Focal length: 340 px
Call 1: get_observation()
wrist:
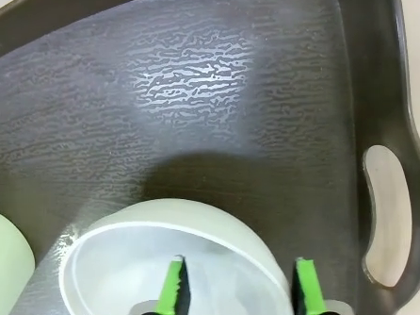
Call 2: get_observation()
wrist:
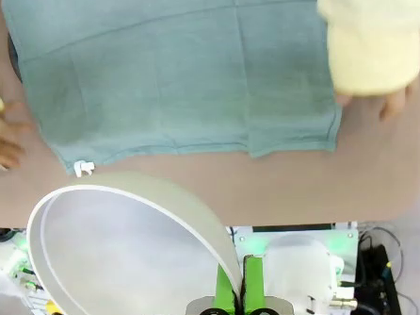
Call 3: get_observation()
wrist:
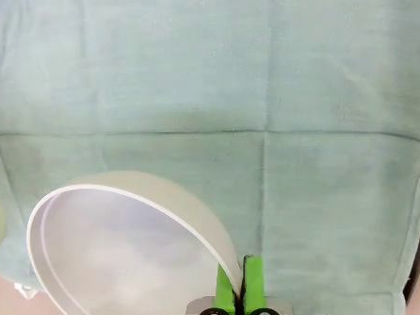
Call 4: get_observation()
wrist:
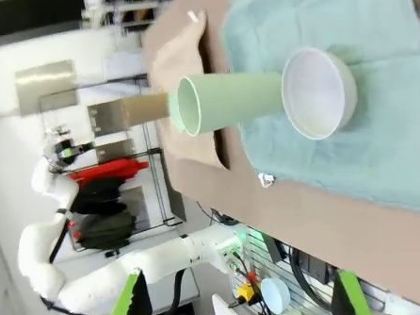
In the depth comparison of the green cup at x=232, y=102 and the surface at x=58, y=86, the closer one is the green cup at x=232, y=102.
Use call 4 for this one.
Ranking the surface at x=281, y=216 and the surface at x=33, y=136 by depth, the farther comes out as the surface at x=33, y=136.
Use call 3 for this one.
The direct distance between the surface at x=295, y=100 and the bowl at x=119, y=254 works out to 12.7 cm.
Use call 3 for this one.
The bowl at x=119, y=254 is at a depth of 17.8 cm.
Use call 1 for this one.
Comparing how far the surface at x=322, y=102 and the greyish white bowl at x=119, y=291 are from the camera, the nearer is the surface at x=322, y=102.
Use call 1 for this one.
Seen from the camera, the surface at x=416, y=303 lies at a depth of 19.2 cm.
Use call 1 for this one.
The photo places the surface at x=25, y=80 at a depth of 16.7 cm.
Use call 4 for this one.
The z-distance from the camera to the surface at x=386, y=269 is 40.7 cm.
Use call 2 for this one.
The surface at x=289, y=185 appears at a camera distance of 43.3 cm.
